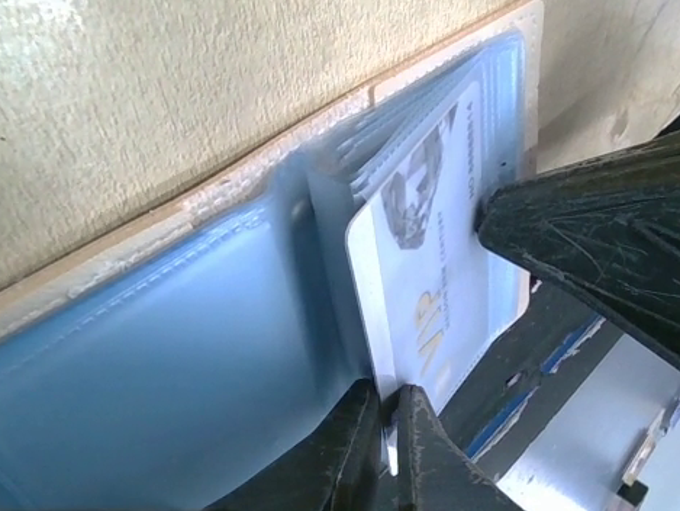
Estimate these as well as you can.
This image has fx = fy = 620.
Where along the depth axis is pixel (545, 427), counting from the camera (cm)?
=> 30.0 cm.
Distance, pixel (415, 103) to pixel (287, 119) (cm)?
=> 2.8 cm.
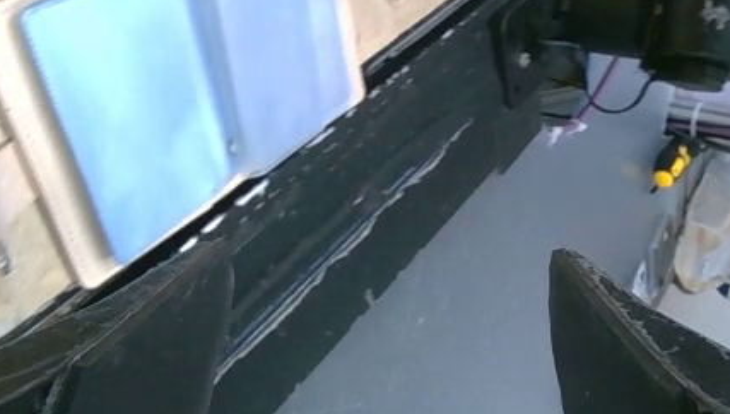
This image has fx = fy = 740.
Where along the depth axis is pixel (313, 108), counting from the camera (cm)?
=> 33.0 cm.
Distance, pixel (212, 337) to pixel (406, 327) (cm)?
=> 32.1 cm.
